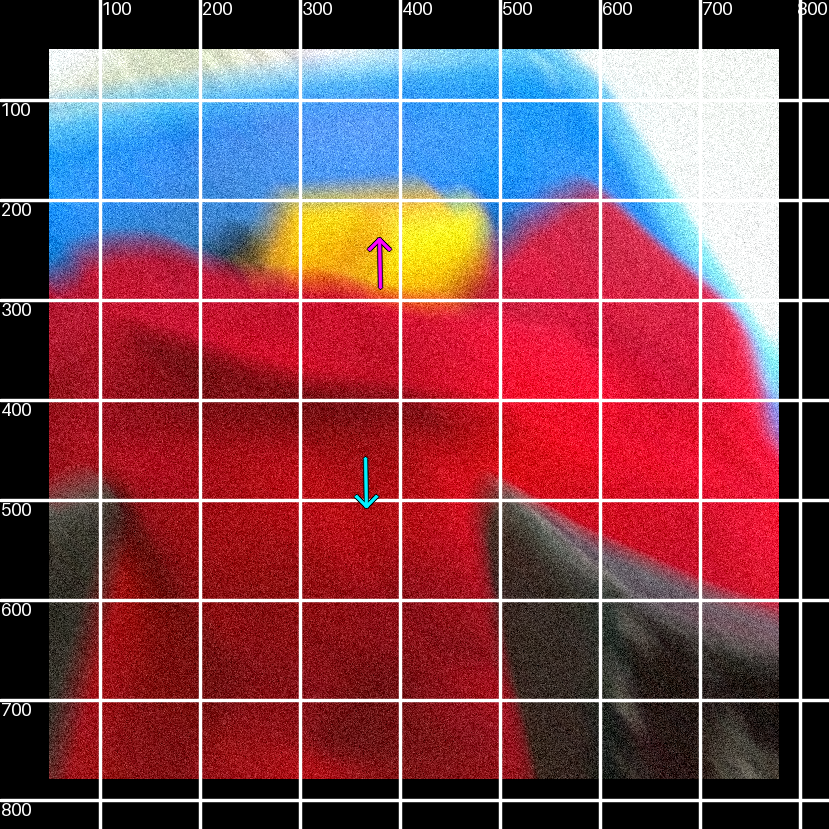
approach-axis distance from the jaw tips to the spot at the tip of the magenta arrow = 16 centimeters
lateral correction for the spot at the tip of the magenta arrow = Right
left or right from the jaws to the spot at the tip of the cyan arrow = Right
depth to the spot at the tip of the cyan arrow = 17 centimeters
